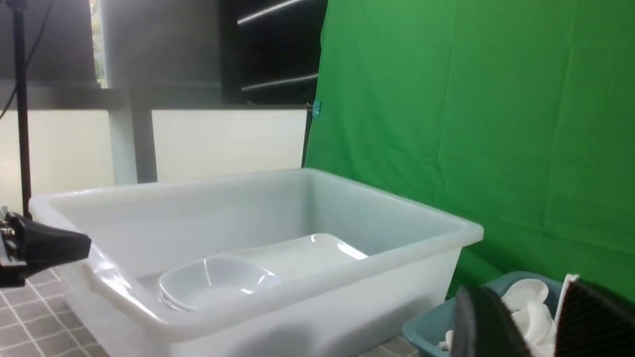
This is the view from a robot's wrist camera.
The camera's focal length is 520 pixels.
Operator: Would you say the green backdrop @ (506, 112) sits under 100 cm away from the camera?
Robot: Yes.
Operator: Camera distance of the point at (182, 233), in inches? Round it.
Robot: The distance from the camera to the point at (182, 233) is 33 in.
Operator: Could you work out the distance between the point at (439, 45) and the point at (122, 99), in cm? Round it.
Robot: In the real scene, the point at (439, 45) and the point at (122, 99) are separated by 117 cm, point to point.
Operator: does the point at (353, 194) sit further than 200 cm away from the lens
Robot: No.
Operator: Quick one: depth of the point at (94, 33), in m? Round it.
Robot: Looking through the camera, the point at (94, 33) is about 1.61 m away.
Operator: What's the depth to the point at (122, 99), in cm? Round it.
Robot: The point at (122, 99) lies at roughly 168 cm from the camera.
